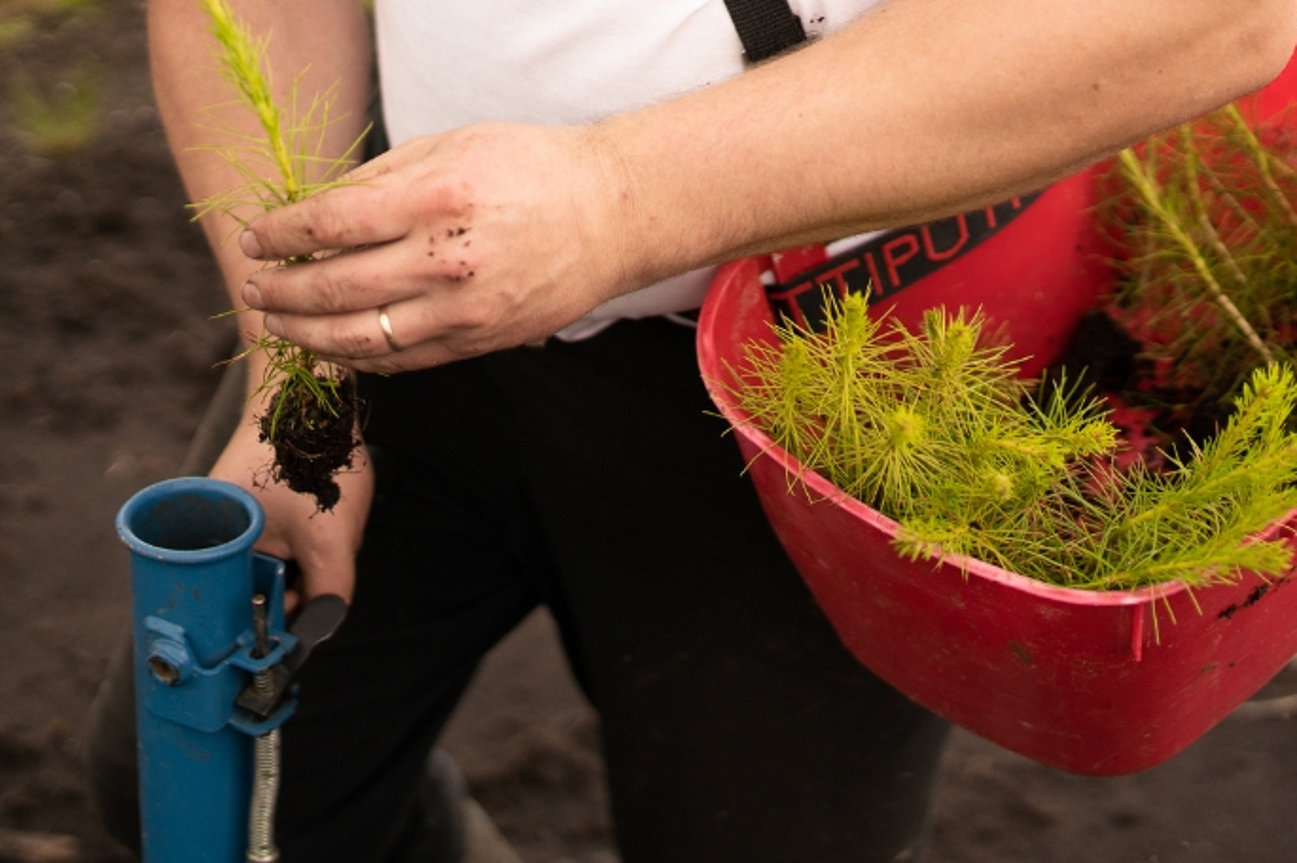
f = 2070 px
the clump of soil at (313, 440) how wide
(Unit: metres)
0.040 m
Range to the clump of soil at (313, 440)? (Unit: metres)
0.828 m
